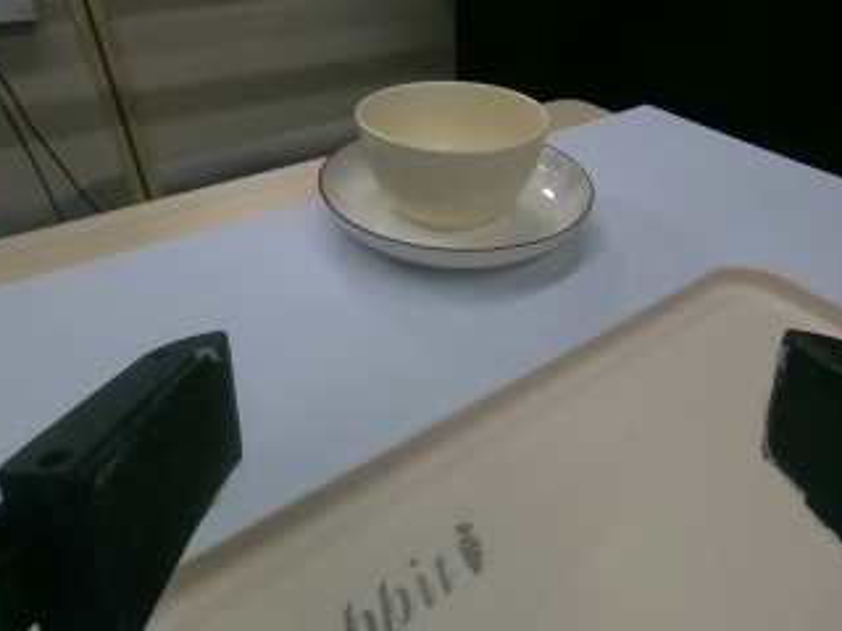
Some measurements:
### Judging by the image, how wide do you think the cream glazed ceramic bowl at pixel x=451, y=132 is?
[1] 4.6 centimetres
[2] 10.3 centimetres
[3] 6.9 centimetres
[2]

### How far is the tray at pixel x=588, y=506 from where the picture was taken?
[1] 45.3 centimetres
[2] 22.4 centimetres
[2]

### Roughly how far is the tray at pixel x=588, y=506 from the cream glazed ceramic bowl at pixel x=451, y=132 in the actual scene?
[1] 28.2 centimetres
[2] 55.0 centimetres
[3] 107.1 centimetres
[1]

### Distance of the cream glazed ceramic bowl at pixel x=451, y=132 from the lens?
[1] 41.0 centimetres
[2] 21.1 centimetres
[1]

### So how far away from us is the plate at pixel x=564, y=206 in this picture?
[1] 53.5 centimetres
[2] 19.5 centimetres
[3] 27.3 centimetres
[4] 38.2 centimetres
[4]

